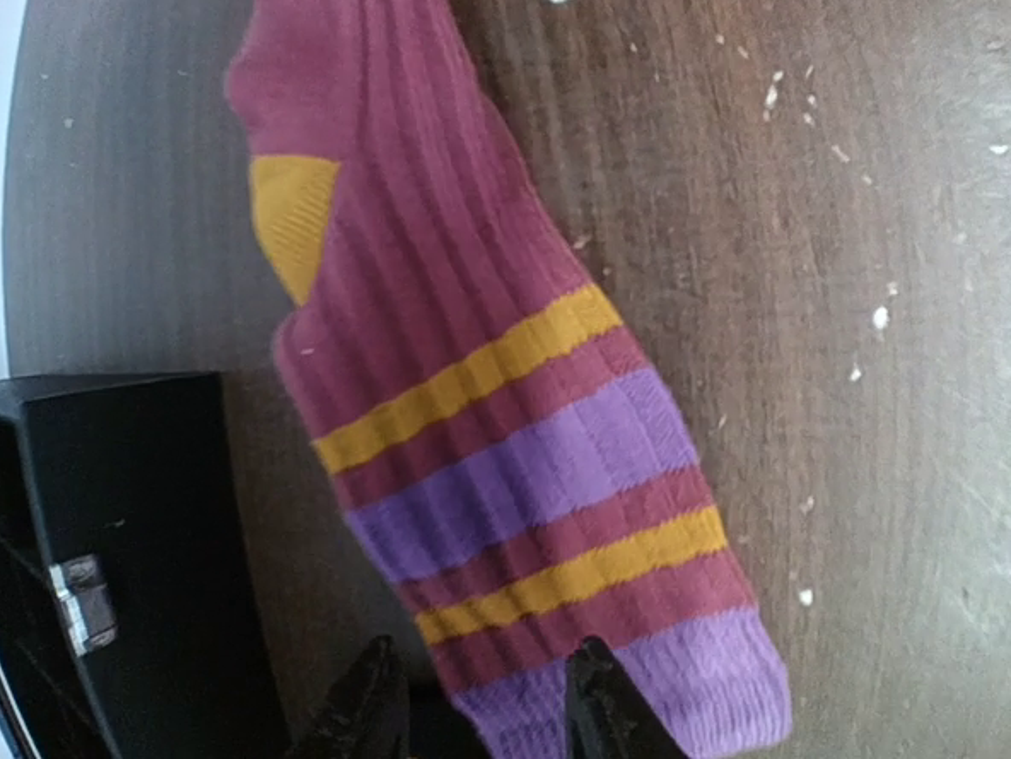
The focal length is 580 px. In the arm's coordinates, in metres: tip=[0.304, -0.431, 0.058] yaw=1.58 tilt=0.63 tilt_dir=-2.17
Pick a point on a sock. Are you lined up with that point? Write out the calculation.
Sock: pixel (501, 438)
Spot straight below the gripper: (564, 588)
Offset right in the image ≈ -0.016 m
Offset up in the image ≈ 0.034 m
Image right, in the arm's axes = (cos(yaw), sin(yaw)) = (cos(1.58), sin(1.58)) = (-0.009, 1.000)
Image up, in the arm's axes = (-sin(yaw), cos(yaw)) = (-1.000, -0.009)
Move = offset right × image right + offset up × image up = -0.016 × (-0.009, 1.000) + 0.034 × (-1.000, -0.009) = (-0.034, -0.016) m
Target = tip + move = (0.304, -0.431) + (-0.034, -0.016) = (0.270, -0.447) m
Distance to move = √((-0.034)² + (-0.016)²) = 0.038 m
Lined up (within 0.02 m)? 0.038 ≥ 0.02, so no
